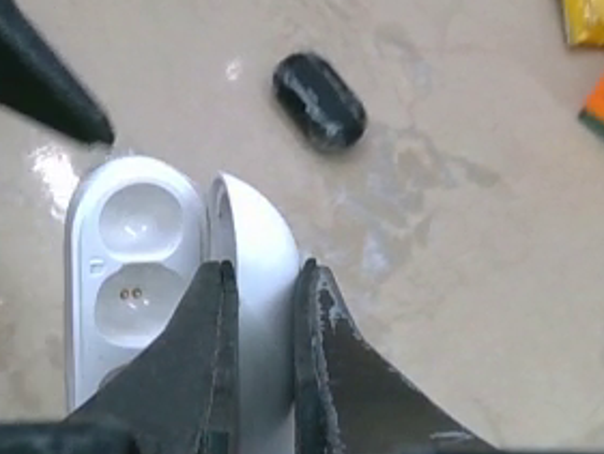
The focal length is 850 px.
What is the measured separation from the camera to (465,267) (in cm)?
48.9

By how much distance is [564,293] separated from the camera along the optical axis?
493mm

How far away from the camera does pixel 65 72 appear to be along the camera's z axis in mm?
222

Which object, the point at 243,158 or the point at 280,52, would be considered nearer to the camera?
the point at 243,158

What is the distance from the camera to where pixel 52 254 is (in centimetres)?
44.8

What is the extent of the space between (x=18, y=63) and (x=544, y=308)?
35.3cm

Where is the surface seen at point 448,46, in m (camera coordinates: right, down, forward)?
(0.096, -0.119, 0.552)

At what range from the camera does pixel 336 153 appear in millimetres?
504

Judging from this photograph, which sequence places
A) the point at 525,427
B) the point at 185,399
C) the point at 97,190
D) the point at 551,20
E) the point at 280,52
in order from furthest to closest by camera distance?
the point at 551,20, the point at 280,52, the point at 525,427, the point at 97,190, the point at 185,399

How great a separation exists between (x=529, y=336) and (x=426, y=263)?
6.9 centimetres

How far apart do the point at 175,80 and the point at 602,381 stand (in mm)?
299

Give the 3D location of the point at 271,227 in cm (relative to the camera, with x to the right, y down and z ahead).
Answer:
(-0.5, 0.0, 13.7)

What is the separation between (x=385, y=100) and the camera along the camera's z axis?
1.723 ft

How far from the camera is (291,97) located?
0.492m

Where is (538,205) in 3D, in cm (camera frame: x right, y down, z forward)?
(14.2, -1.4, 51.4)

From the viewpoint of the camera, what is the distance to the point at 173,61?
510 millimetres

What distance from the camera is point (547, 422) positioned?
46.0cm

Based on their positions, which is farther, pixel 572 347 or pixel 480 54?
pixel 480 54

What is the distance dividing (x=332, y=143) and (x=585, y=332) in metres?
0.179

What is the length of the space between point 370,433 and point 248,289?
5.7 cm

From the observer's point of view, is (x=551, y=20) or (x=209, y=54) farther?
(x=551, y=20)

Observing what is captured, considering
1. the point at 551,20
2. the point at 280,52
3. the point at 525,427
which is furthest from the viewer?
the point at 551,20
